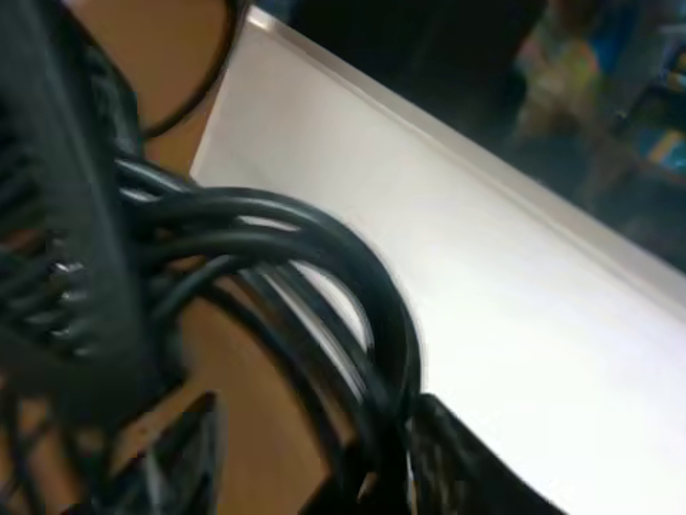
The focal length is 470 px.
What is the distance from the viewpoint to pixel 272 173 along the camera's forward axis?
0.870 m

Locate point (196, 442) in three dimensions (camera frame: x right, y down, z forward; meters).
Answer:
(-0.024, 0.031, 0.076)

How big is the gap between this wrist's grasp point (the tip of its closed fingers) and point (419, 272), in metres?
0.555

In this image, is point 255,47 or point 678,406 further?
point 255,47

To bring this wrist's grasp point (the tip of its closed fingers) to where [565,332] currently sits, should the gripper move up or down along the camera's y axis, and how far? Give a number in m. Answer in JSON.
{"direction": "down", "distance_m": 0.046}

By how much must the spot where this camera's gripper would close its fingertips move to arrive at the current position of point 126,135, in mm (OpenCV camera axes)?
(-43, -62, 6)

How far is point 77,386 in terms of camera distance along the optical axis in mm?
83

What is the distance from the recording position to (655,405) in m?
0.455

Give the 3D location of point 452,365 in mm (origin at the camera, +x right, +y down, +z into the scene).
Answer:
(138, 137, 599)

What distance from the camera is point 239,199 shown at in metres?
0.096

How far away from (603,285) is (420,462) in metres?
0.476

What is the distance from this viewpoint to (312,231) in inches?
3.84

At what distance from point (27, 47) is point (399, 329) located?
0.086m

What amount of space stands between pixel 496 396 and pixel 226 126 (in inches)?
29.79

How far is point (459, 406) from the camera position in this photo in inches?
23.21

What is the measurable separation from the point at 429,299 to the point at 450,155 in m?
0.193

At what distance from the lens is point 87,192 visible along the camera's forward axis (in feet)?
0.262

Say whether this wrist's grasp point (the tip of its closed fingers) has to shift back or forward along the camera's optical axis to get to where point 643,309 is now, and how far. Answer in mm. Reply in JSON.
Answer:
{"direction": "forward", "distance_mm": 372}

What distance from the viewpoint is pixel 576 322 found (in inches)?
19.91

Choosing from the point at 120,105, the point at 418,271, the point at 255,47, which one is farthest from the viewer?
the point at 255,47

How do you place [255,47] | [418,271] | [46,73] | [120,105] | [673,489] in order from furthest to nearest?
1. [255,47]
2. [418,271]
3. [673,489]
4. [120,105]
5. [46,73]

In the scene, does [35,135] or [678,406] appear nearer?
[35,135]

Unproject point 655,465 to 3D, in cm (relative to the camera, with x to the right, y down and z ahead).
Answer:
(29.4, 19.6, 45.2)

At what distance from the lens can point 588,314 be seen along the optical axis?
499 mm

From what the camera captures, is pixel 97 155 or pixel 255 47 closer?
pixel 97 155

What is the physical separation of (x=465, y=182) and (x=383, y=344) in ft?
1.759

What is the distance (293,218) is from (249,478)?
0.479 metres
